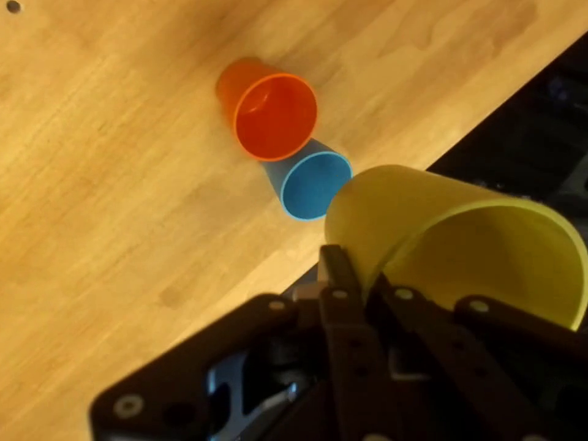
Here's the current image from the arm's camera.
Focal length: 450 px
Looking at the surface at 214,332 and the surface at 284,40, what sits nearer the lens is the surface at 214,332.
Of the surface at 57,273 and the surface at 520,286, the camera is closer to the surface at 520,286.
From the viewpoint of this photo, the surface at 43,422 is 58.2 centimeters away.
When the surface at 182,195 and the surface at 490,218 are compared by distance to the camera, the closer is the surface at 490,218.
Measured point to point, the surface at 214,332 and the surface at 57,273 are 42.6 centimeters apart.
